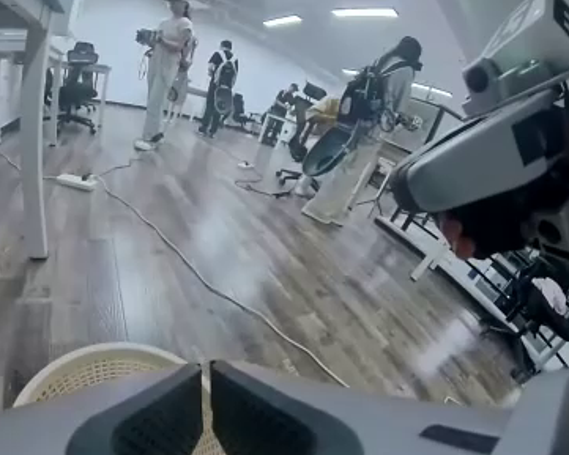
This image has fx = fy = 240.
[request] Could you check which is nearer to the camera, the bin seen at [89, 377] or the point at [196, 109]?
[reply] bin seen at [89, 377]
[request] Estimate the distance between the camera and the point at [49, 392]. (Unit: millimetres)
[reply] 156
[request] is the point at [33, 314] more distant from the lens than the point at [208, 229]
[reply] nope
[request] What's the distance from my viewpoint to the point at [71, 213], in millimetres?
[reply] 769
